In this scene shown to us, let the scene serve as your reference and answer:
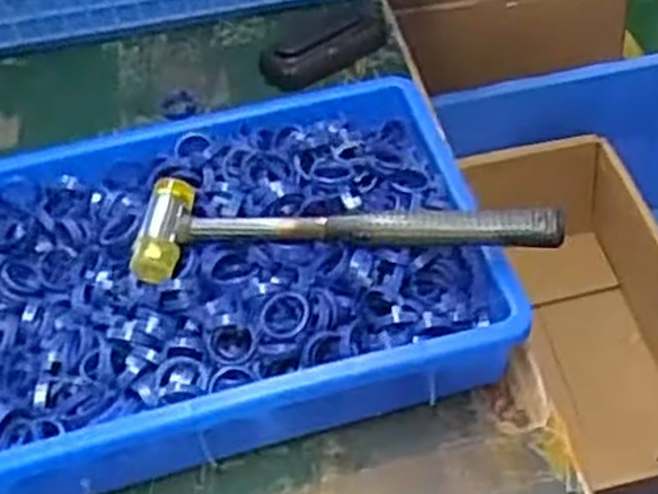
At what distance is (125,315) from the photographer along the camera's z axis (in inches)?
20.50

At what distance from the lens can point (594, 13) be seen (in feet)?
3.741

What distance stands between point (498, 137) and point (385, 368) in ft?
1.834

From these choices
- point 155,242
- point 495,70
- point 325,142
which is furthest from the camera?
point 495,70

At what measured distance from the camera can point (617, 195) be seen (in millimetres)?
1007

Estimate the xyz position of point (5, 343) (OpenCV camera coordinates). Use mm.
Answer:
(-184, 56, 549)

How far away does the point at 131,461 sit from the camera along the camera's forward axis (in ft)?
1.571

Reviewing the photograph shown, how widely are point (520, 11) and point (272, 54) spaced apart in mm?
458

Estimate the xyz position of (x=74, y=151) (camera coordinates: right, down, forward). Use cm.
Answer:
(-16.3, -6.2, 61.3)

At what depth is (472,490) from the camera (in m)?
0.475

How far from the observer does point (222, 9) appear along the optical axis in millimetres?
803

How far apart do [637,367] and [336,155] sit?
54.0cm

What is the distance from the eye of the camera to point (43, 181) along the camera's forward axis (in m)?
0.615

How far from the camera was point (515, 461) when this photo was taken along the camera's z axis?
48.2 centimetres

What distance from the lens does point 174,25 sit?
31.87 inches

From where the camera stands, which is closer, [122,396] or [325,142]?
[122,396]

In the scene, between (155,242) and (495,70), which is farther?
(495,70)

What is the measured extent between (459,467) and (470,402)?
4.0cm

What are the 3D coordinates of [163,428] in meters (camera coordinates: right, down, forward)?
(-0.080, 0.090, 0.456)

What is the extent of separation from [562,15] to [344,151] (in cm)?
64.7

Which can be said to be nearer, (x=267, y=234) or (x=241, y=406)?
(x=241, y=406)

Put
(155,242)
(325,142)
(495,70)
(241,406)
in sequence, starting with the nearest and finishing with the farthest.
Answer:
(241,406) < (155,242) < (325,142) < (495,70)

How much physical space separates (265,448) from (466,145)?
550 mm
